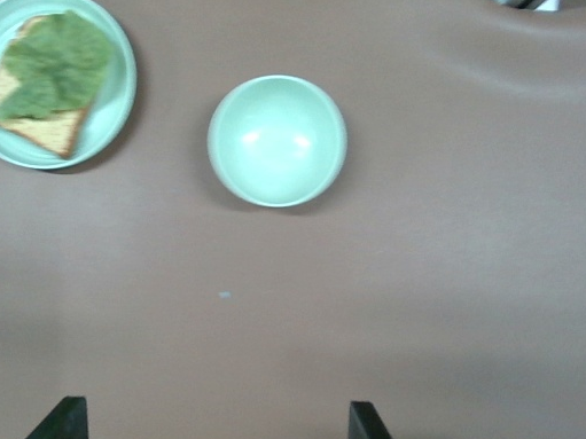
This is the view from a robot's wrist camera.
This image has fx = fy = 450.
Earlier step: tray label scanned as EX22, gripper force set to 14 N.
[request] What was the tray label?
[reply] The tray label was EX22.
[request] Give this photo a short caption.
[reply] Empty bowl beside a lettuce-topped sandwich
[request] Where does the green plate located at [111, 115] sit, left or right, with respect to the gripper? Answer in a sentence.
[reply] To reach the green plate located at [111, 115], the hand has to go left.
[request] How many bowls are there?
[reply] There is one bowl.
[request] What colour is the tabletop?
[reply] Greyish brown
